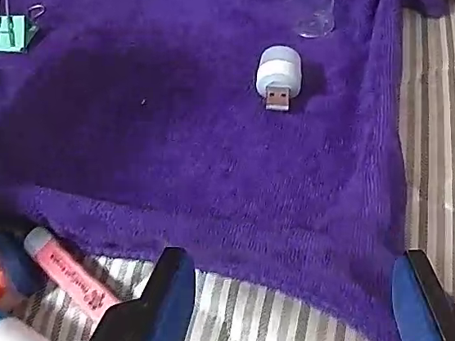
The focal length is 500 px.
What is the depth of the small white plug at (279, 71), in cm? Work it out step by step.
Actual size: about 3.5 cm
Opposite edges: (279, 45), (279, 110)
Size in pixels = 110 - 45 = 65 px
Depth = focal length * actual size / size in pixels = 500 * 3.5 / 65 = 26.9 cm
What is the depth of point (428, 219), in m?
0.227
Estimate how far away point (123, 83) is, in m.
0.292
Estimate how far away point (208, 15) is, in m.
0.323
